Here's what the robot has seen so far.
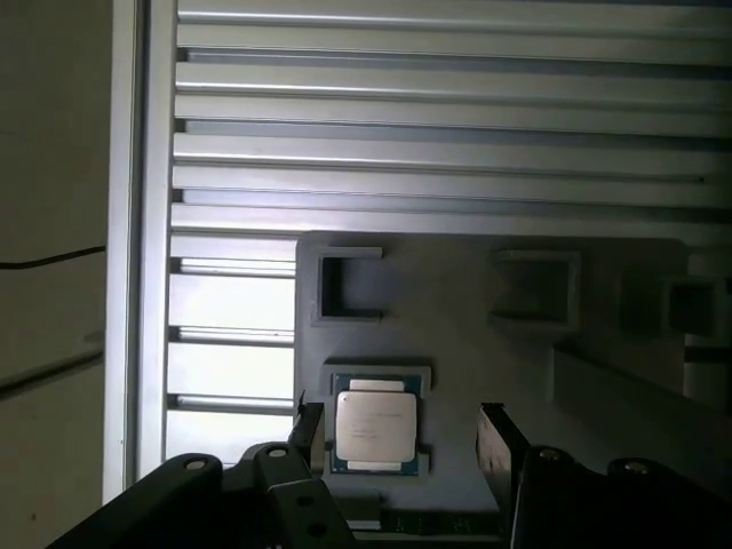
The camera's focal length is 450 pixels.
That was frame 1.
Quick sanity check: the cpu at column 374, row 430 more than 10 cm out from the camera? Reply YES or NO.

YES

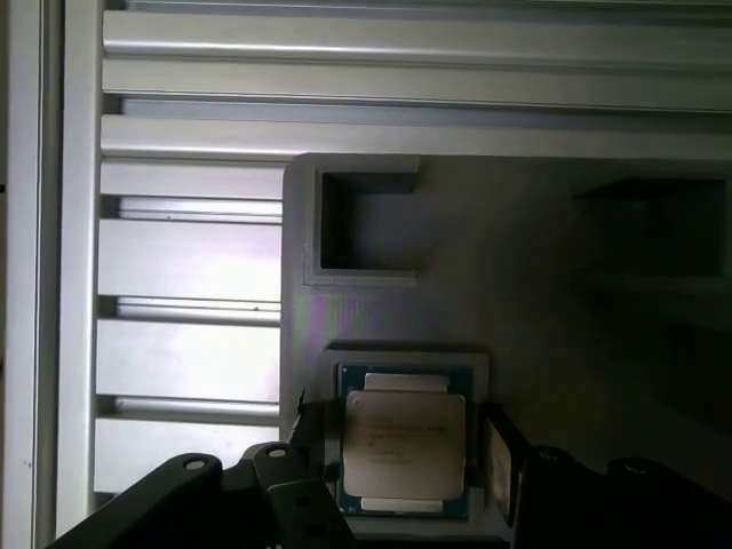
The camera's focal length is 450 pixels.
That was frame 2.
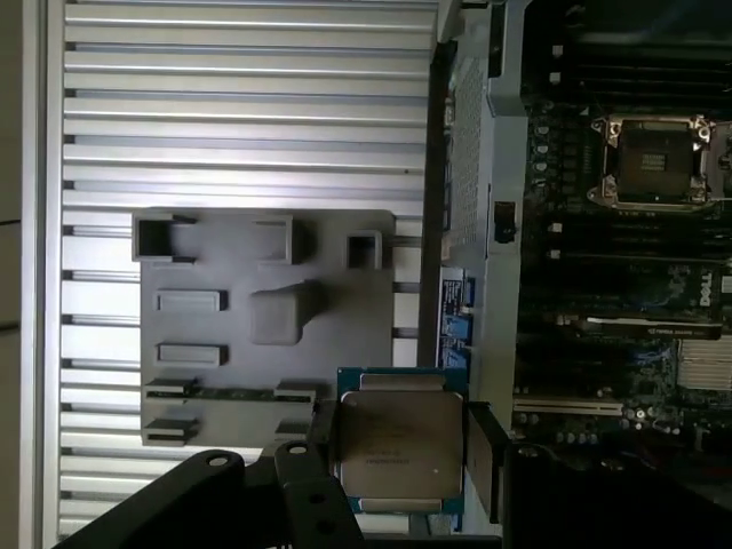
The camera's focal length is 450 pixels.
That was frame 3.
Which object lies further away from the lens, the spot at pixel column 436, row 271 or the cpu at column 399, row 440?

spot at pixel column 436, row 271

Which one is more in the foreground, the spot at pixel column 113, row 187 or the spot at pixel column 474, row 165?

spot at pixel column 474, row 165

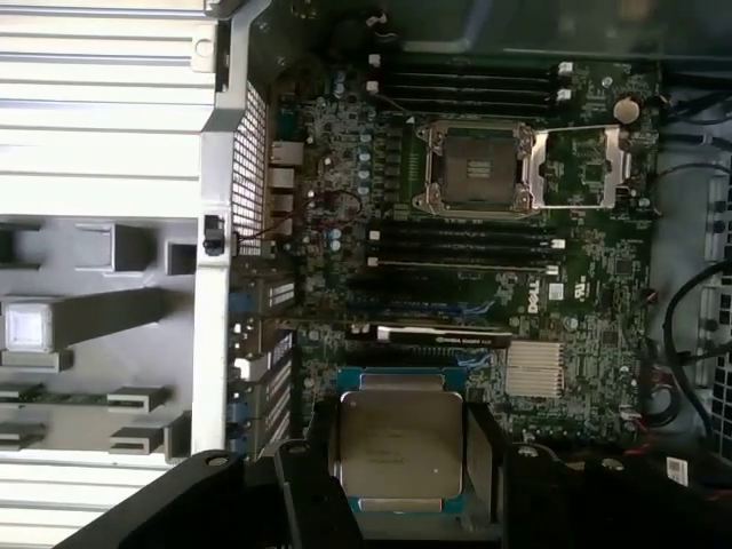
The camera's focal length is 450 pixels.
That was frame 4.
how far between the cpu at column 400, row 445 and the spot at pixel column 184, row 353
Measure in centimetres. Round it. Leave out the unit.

29

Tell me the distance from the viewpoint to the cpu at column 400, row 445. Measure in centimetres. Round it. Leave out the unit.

16

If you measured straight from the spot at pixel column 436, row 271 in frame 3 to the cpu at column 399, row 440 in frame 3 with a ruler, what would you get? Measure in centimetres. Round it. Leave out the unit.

23

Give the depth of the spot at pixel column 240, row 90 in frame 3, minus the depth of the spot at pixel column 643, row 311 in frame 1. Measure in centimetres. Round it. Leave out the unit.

16

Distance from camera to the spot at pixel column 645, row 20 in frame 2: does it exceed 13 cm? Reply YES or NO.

YES

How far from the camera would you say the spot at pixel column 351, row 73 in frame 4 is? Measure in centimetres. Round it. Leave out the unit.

36

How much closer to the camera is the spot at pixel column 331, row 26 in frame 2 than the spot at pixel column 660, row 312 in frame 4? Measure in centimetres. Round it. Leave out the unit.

21

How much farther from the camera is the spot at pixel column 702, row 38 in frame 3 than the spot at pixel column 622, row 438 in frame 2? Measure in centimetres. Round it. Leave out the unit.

18

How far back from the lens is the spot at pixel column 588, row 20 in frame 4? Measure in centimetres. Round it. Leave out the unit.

31

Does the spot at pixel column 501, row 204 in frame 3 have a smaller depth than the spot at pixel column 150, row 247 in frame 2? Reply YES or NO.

NO

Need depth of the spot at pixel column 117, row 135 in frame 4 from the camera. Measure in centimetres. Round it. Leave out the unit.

39

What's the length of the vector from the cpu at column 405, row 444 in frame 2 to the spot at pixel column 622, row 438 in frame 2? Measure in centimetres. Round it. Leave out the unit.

8

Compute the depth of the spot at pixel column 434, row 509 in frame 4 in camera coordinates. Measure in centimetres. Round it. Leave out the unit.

16

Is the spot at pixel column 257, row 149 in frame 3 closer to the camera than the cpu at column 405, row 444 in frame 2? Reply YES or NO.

NO

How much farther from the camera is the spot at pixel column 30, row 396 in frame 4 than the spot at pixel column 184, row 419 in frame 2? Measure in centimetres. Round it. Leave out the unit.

21

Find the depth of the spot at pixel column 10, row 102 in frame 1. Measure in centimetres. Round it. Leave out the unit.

108

